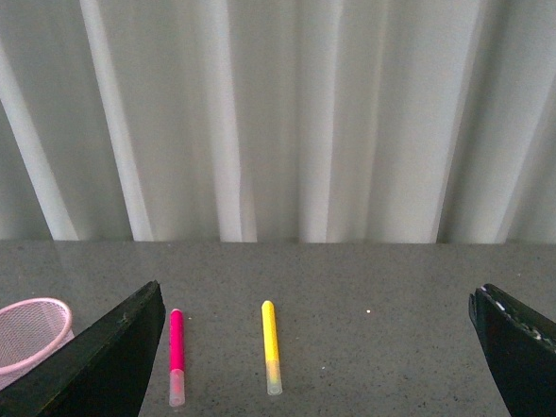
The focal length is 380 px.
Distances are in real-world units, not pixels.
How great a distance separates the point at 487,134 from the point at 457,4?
208 millimetres

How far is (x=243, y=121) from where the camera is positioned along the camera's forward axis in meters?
0.561

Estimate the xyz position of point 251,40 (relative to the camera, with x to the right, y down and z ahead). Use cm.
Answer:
(-3.6, -23.3, 51.8)

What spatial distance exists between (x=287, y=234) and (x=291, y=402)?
1.164ft

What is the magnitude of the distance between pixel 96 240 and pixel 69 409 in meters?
0.705

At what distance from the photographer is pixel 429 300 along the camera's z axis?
52.6 centimetres

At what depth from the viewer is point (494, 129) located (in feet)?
1.902

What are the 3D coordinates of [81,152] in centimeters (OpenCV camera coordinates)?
(-32.7, -9.4, 62.5)

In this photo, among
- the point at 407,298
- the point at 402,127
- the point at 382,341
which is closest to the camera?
the point at 382,341

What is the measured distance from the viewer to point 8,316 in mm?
390

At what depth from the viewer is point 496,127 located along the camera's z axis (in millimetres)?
577

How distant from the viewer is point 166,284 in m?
0.565

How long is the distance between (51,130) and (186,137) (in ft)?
0.664

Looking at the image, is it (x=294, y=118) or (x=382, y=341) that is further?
(x=294, y=118)

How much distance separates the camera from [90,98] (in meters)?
0.584

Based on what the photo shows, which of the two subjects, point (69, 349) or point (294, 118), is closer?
point (69, 349)

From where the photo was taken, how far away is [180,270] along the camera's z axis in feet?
1.954

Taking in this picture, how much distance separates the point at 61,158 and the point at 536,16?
719 millimetres

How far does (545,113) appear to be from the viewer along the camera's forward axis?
20.98 inches

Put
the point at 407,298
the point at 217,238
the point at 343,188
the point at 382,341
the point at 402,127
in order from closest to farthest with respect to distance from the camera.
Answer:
the point at 382,341 < the point at 407,298 < the point at 402,127 < the point at 343,188 < the point at 217,238

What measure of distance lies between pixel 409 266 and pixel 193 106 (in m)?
0.430

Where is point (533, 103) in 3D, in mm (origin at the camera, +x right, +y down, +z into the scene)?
(367, -151, 532)

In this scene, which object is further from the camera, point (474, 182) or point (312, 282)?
point (474, 182)
